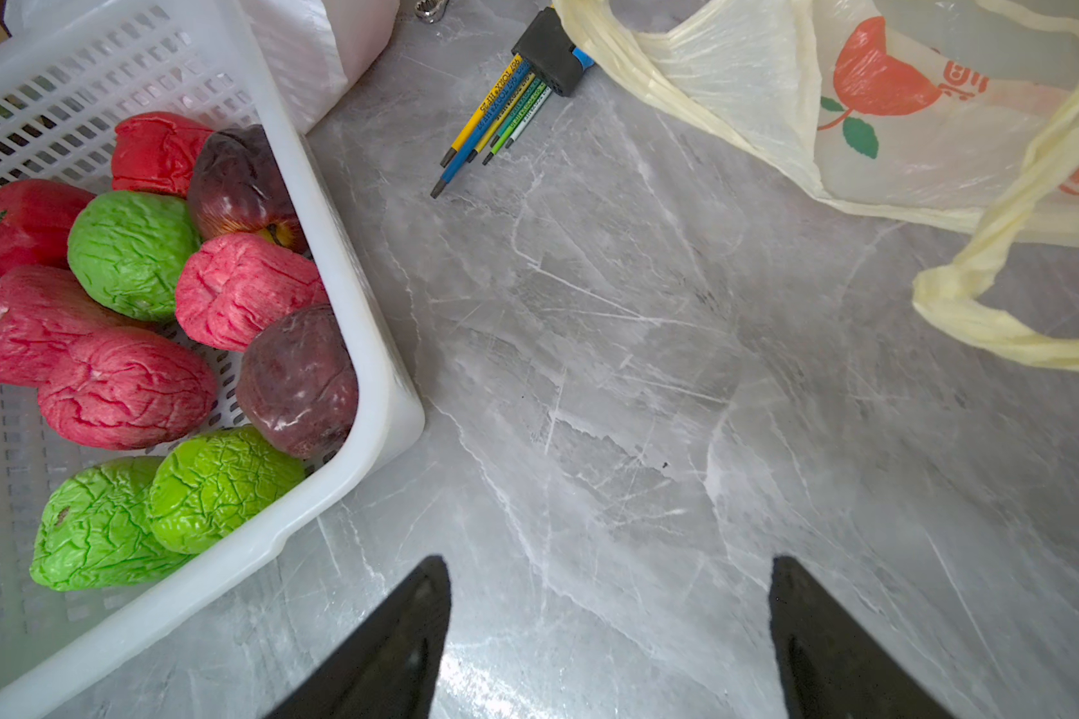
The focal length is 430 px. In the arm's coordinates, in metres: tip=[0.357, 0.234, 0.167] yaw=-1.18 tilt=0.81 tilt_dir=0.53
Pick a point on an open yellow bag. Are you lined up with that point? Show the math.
Open yellow bag: pixel (760, 70)
Spot straight below the gripper: (645, 530)
Error right in the image ≈ 0.062 m
Error up in the image ≈ 0.187 m
Image right, in the arm's axes = (cos(yaw), sin(yaw)) = (cos(-1.18), sin(-1.18)) = (0.381, -0.925)
Image up, in the arm's axes = (-sin(yaw), cos(yaw)) = (0.925, 0.381)
Move = error right * image right + error up * image up = 0.062 * (0.381, -0.925) + 0.187 * (0.925, 0.381) = (0.197, 0.014) m
New position = tip + move = (0.357, 0.234) + (0.197, 0.014) = (0.554, 0.248) m
Length of the move = sqrt(0.197^2 + 0.014^2) = 0.197 m
Lined up (within 0.02 m)? 0.197 >= 0.02, so no
